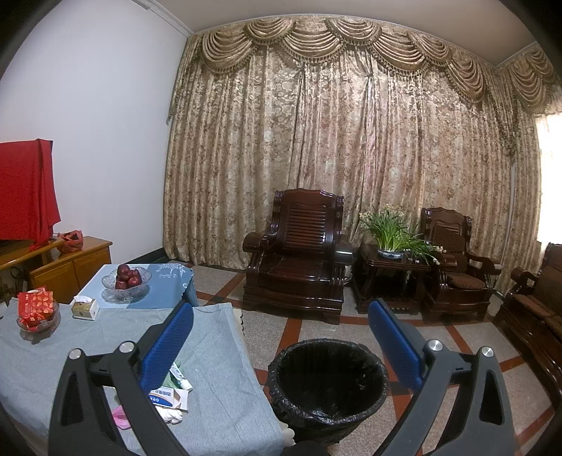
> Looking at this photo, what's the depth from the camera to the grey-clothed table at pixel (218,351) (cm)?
I'd say 60 centimeters.
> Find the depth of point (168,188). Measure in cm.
The camera is 257 centimeters from point (168,188).
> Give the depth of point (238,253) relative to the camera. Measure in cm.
Estimated at 259 centimeters.
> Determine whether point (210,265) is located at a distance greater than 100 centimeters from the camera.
yes
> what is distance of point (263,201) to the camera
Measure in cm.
Point (263,201) sits about 238 centimeters away.
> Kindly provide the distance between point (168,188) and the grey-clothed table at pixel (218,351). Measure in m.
Roughly 2.58 meters in a straight line.
